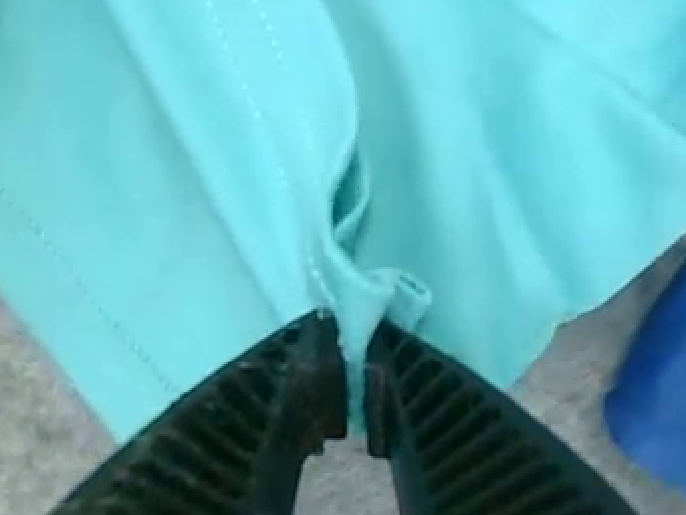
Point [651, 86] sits 7 inches from the camera.
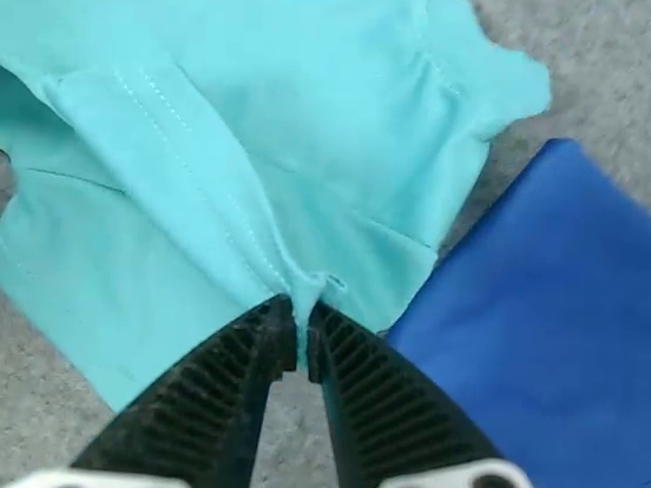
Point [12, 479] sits 10 inches from the camera.
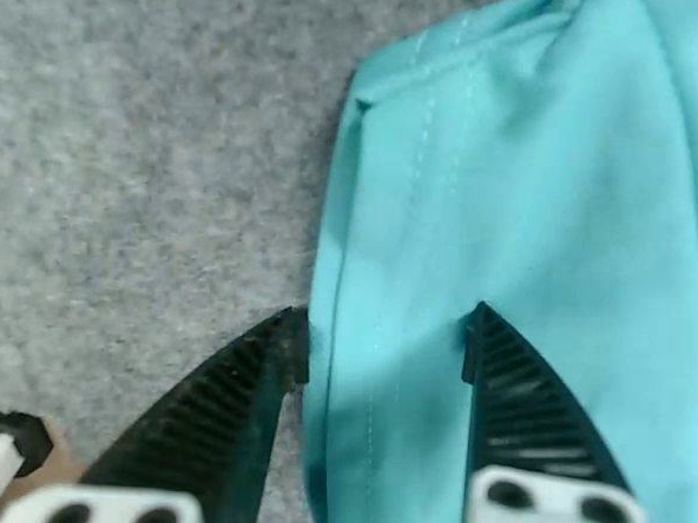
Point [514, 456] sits 3 inches from the camera.
